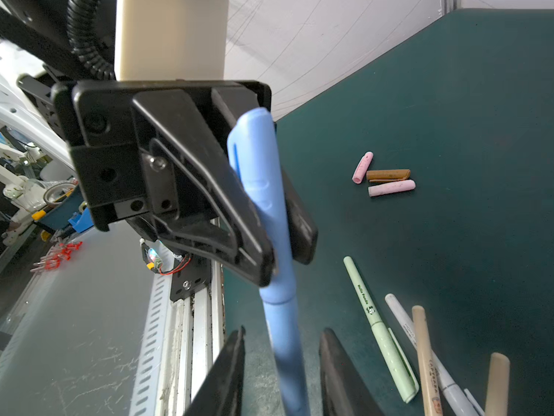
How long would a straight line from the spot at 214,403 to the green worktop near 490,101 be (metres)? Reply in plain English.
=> They're about 0.494 m apart.
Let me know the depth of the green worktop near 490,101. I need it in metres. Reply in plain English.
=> I'd estimate 0.367 m.
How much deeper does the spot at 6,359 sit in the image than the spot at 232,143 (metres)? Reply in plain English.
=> Close to 0.433 m.
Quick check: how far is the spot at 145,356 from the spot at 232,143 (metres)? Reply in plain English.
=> That's roughly 0.386 m.
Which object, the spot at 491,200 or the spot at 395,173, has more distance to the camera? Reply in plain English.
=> The spot at 395,173 is more distant.
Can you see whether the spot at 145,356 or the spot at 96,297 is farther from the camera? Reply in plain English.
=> That would be the spot at 96,297.
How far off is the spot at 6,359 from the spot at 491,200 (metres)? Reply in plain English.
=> 0.860 m or so.
